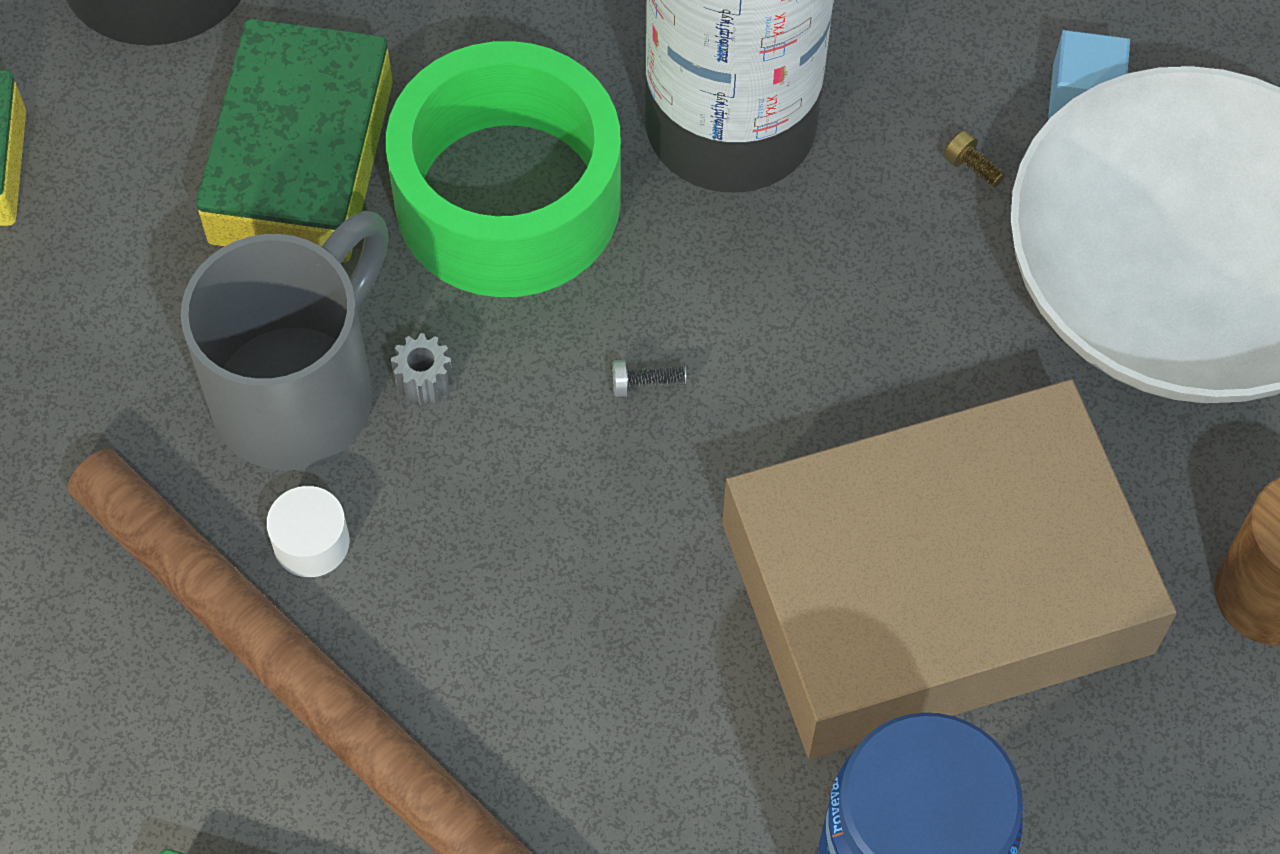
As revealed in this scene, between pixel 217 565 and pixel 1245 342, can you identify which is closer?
pixel 217 565

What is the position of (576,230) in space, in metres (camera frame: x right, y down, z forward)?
(-0.026, -0.081, 1.020)

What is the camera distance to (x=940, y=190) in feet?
3.519

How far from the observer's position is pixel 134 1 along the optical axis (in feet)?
3.525

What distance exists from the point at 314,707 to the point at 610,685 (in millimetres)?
116

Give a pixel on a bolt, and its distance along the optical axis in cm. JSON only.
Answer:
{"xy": [644, 376], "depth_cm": 102.0}

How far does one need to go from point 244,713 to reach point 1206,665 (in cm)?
37.9

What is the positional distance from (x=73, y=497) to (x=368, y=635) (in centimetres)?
13.2

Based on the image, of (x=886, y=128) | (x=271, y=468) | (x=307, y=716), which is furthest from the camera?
(x=886, y=128)

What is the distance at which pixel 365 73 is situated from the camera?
1058 millimetres

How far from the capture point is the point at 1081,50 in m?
1.070

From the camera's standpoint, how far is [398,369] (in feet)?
3.313

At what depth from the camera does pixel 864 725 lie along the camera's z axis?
94.0cm

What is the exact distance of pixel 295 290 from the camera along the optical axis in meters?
1.007

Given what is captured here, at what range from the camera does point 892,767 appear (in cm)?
80.2

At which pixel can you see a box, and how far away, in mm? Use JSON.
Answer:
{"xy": [944, 566], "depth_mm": 945}

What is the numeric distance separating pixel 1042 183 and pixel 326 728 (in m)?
0.377

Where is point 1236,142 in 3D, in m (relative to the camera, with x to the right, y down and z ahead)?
(0.257, -0.122, 1.062)

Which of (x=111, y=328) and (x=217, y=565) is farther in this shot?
(x=111, y=328)
